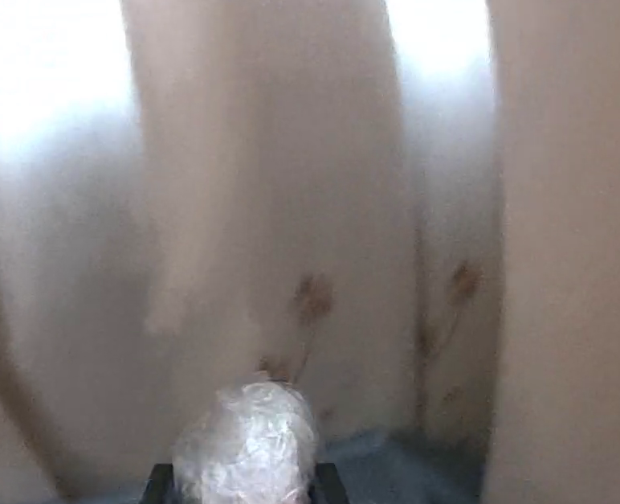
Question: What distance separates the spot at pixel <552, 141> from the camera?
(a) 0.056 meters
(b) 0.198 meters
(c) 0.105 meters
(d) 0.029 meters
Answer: c

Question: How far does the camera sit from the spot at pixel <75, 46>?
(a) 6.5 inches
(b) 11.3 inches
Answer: a

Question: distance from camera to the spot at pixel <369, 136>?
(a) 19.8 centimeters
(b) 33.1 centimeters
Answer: a

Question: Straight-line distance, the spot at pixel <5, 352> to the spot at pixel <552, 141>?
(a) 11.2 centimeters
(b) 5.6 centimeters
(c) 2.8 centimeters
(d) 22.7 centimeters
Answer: d

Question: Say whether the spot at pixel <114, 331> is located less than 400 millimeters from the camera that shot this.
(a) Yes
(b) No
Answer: a

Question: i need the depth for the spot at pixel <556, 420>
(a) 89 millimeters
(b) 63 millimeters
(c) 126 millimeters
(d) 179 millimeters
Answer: c

